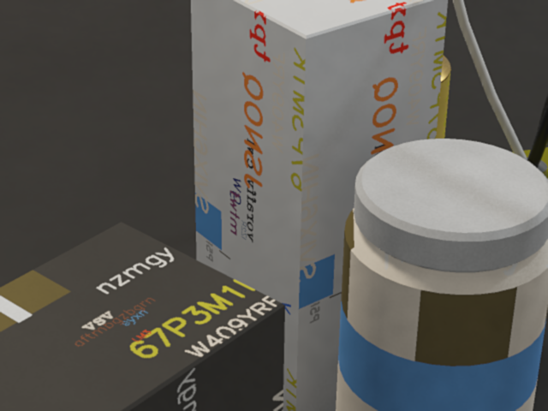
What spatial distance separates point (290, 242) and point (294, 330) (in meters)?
0.039

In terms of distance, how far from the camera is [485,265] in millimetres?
407

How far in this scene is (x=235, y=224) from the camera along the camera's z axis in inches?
20.34

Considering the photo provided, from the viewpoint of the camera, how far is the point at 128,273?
1.181ft

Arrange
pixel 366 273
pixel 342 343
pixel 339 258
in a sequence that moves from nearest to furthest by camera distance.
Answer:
pixel 366 273 < pixel 342 343 < pixel 339 258

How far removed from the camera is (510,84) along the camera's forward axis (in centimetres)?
84.2

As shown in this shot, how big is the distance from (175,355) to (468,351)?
0.418 ft

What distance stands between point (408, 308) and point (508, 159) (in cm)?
6.7

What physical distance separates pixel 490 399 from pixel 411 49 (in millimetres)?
131

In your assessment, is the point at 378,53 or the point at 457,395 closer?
the point at 457,395

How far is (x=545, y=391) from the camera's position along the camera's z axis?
1.884ft

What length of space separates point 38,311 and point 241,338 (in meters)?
0.055

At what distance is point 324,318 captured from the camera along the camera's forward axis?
0.510 m

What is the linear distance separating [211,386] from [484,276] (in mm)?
114

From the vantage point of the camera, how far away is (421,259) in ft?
1.338

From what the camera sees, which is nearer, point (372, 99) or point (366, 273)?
point (366, 273)

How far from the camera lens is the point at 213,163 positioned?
20.31 inches

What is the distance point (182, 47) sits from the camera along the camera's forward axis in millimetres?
885

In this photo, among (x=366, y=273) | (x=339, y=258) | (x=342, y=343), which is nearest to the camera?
(x=366, y=273)

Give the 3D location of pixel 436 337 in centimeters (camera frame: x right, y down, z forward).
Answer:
(5.2, 4.3, 41.8)

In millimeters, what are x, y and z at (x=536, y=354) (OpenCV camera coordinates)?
(90, 51, 442)

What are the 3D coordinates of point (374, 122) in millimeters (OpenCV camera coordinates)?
(37, -31, 479)
